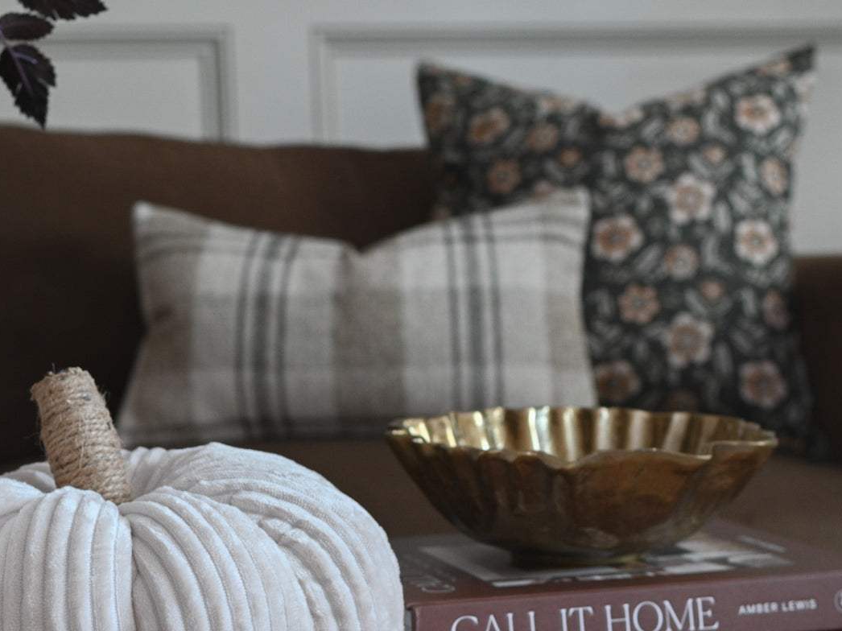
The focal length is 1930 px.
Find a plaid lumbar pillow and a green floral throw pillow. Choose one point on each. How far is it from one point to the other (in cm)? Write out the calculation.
Plaid lumbar pillow: pixel (352, 323), depth ≈ 188.8 cm
Green floral throw pillow: pixel (658, 226), depth ≈ 198.3 cm
Offset in the image plane ≈ 32.9 cm
Depth offset = 198.3 − 188.8 = 9.5 cm
Distance = √(offset in the image plane² + depth offset²) = √(32.9² + 9.5²) = 34.2 cm
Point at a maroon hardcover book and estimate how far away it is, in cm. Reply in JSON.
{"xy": [629, 595], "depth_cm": 108.6}
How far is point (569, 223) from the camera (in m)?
1.942
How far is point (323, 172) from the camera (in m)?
2.194
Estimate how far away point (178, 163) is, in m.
2.104
